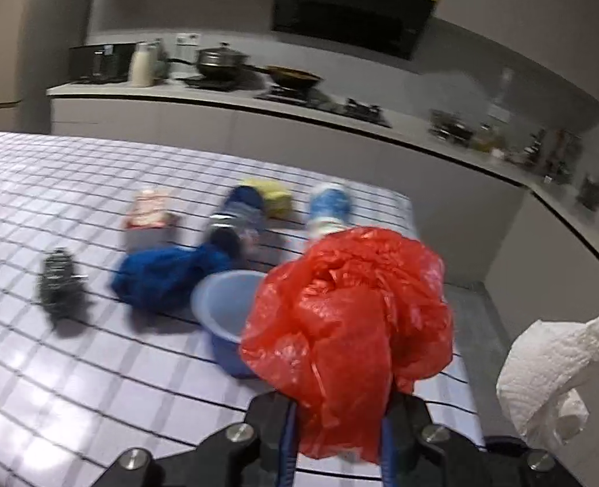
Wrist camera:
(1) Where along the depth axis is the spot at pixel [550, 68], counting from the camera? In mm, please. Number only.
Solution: 1431
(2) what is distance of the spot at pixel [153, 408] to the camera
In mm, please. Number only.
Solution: 219
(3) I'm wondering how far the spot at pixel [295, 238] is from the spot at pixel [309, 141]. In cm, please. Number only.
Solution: 134.6
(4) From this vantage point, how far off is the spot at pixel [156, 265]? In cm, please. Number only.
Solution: 28.7
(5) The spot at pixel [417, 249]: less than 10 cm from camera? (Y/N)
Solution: N
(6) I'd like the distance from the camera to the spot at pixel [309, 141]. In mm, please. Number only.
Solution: 1708
